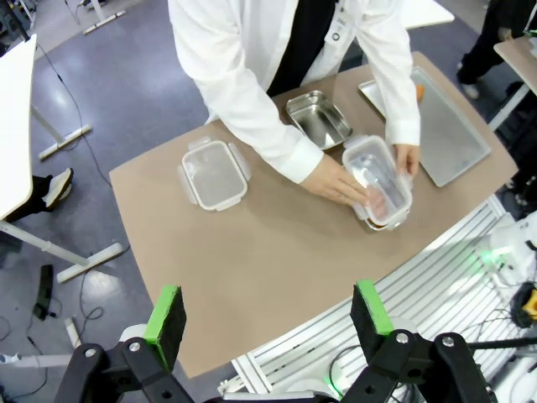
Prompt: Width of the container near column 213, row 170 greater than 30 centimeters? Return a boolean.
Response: False

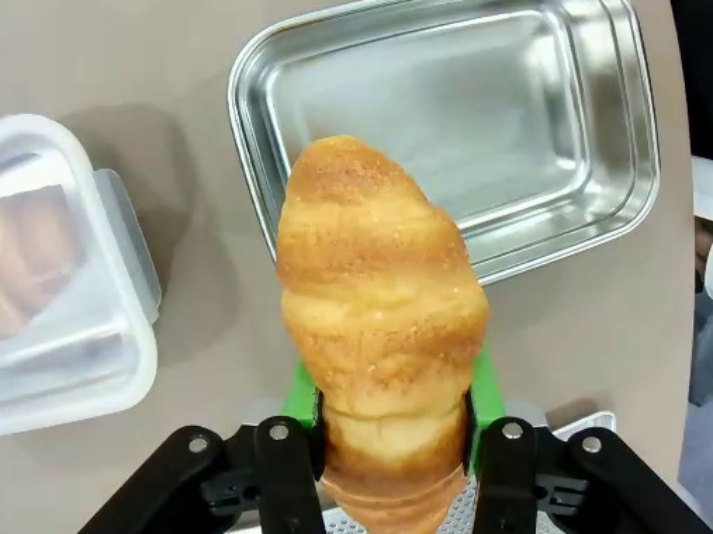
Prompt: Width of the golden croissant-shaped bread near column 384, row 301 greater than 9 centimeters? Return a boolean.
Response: False

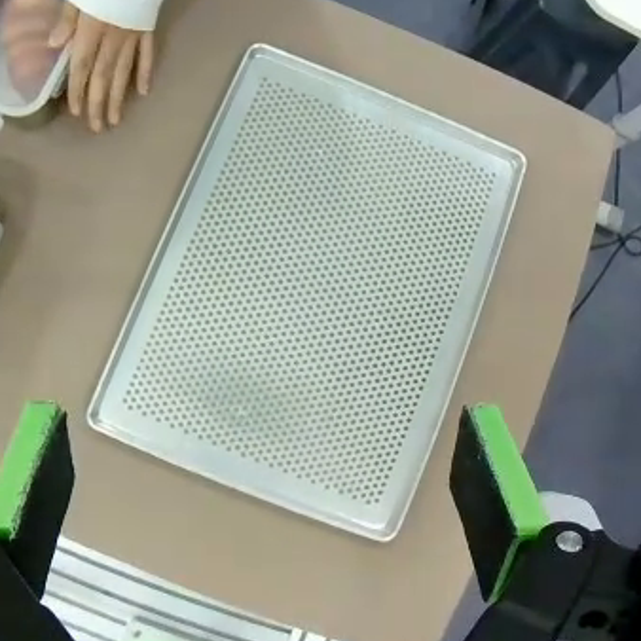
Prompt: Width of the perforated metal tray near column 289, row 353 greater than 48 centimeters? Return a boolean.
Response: False

